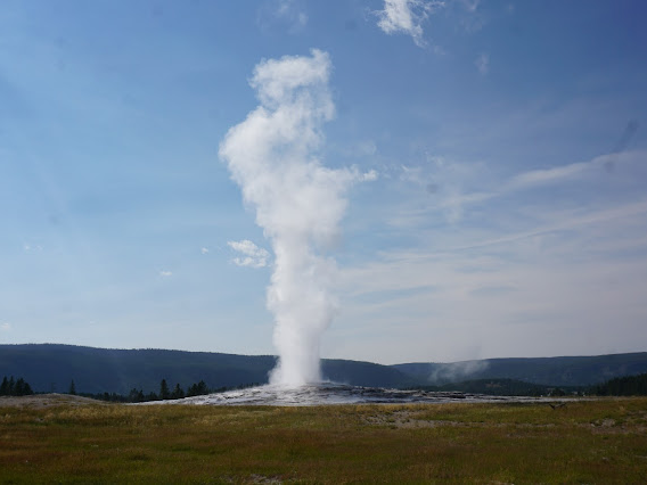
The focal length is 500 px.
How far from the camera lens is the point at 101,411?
62512 millimetres

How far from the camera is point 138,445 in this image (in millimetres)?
33525

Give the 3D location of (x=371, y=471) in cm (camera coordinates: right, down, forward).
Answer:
(218, 1034, 2246)

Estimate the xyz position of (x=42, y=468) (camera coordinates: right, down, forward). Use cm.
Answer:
(-1369, 1106, 2446)

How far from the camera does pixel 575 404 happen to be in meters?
64.3

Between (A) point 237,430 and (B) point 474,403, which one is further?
(B) point 474,403

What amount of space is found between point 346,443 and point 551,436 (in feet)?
45.6

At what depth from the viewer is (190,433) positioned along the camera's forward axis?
4136cm

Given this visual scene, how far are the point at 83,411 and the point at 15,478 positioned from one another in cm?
4395

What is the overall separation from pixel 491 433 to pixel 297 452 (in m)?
16.1

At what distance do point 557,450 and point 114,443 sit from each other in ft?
93.7

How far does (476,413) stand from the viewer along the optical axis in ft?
183

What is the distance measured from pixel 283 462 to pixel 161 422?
3150cm

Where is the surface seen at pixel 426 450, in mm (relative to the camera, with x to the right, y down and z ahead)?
(5862, 11847, 28374)

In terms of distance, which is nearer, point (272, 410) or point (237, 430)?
point (237, 430)

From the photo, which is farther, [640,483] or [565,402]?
[565,402]

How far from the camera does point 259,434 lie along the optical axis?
39.0 metres

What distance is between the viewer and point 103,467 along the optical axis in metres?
24.5

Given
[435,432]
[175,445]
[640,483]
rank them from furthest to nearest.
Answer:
1. [435,432]
2. [175,445]
3. [640,483]

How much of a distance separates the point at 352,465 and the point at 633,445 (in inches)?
638

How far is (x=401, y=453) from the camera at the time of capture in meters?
27.6

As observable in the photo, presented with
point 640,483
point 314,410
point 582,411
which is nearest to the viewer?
point 640,483

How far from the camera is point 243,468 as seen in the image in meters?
24.4
